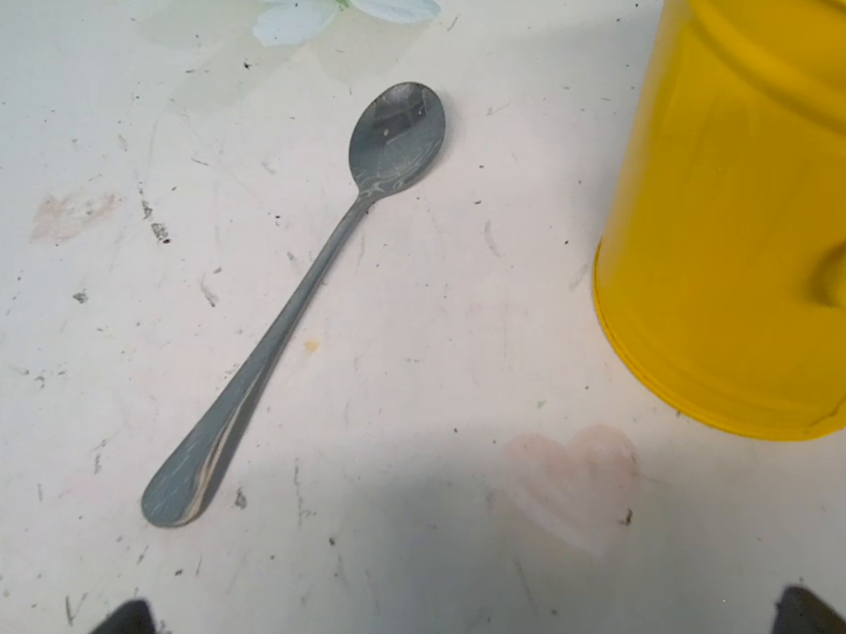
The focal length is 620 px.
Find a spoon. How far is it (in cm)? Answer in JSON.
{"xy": [401, 127], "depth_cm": 23.9}
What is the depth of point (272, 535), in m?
0.161
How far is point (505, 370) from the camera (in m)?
0.188
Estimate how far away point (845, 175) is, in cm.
10.4
